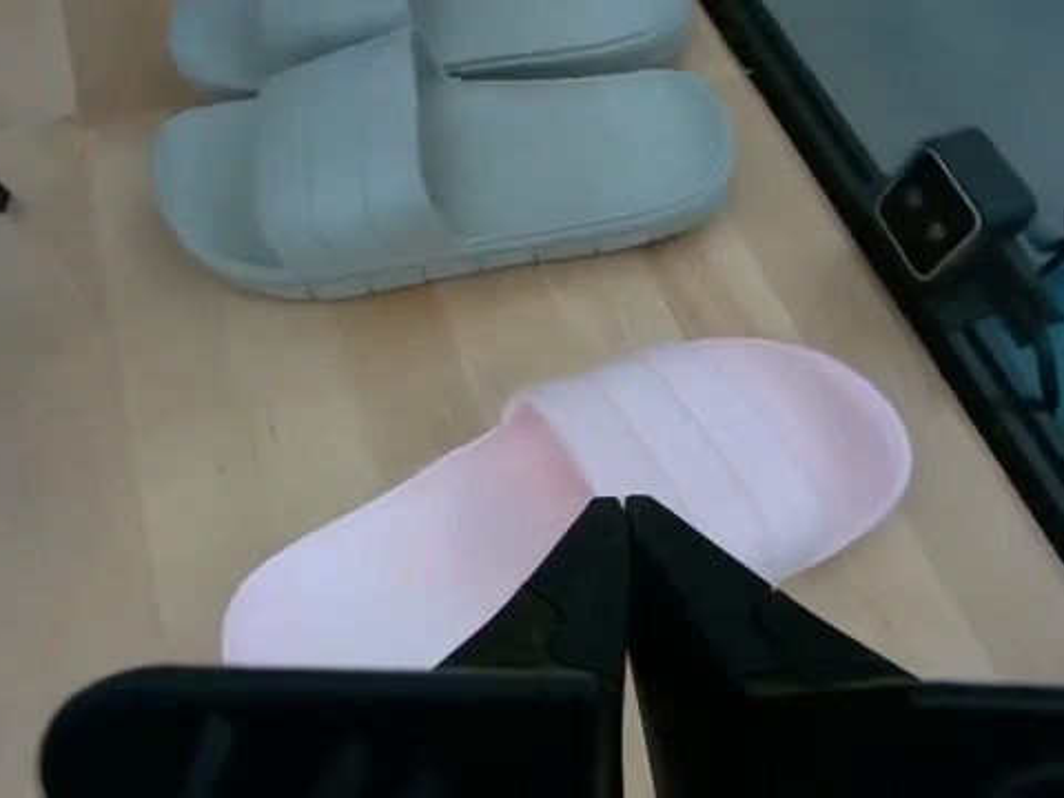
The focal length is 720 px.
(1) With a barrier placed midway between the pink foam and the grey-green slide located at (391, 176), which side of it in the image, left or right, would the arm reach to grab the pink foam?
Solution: right
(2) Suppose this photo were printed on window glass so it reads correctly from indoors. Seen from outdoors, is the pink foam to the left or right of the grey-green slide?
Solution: left
